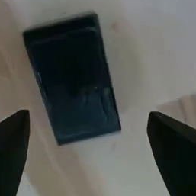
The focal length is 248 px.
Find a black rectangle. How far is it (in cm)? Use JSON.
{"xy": [73, 78], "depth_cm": 11.6}
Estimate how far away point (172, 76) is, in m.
0.131
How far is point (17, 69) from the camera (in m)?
0.132
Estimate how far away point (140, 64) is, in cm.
12.9
